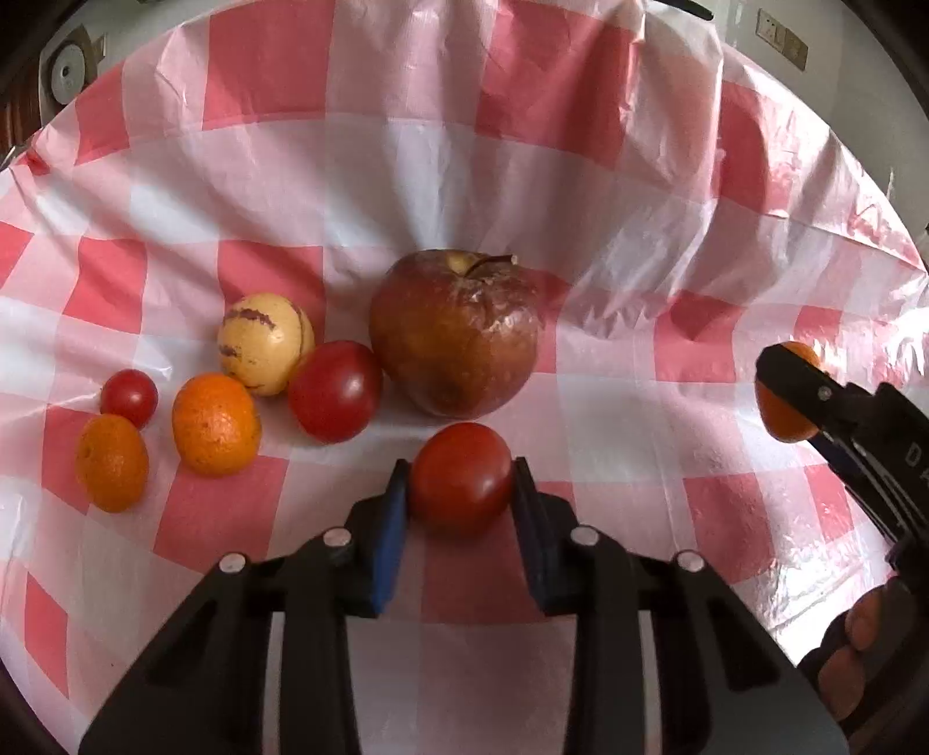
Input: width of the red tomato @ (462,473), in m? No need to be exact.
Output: I'd estimate 0.03 meters.
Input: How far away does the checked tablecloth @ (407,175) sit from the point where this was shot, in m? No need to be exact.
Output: 0.12 meters, roughly.
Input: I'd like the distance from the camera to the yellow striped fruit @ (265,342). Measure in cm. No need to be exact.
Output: About 12 centimeters.
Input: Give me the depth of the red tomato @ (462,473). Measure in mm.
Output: Roughly 106 millimeters from the viewpoint.
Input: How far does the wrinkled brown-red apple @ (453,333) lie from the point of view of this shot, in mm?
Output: Its depth is about 110 millimeters.
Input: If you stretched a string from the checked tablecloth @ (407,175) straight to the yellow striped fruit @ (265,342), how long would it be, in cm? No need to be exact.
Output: Just about 8 centimeters.
